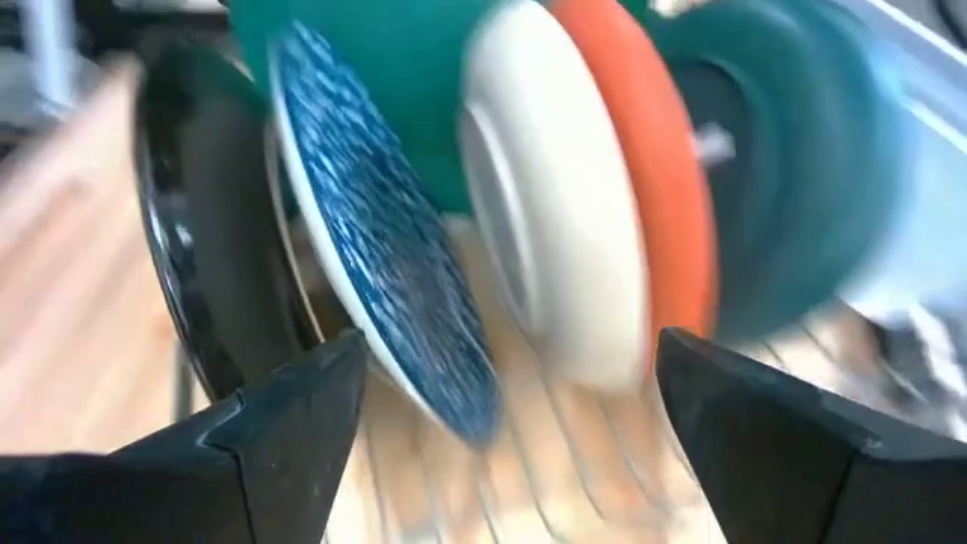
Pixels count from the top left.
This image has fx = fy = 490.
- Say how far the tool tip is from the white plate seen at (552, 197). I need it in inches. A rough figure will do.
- 3 inches
